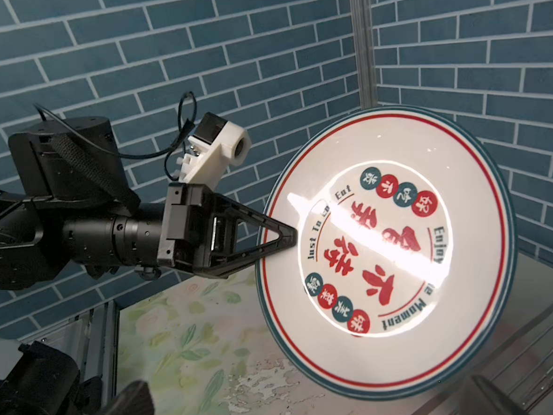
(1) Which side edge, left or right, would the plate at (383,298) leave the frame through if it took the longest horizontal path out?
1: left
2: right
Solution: 1: left
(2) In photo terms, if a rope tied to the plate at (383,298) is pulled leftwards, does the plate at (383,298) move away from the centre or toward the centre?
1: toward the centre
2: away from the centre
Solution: 1: toward the centre
